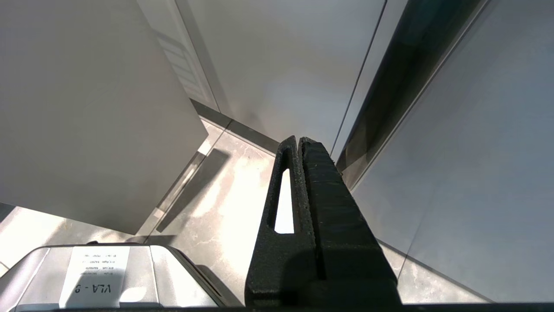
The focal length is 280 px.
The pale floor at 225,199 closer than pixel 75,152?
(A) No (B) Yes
A
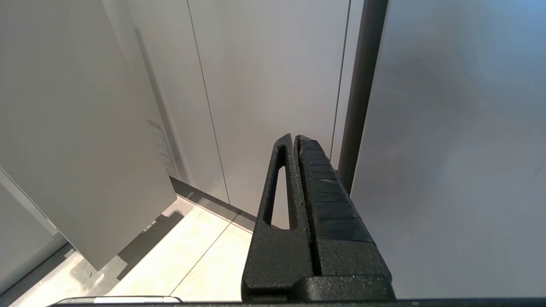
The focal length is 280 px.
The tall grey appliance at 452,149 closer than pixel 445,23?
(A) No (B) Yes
A
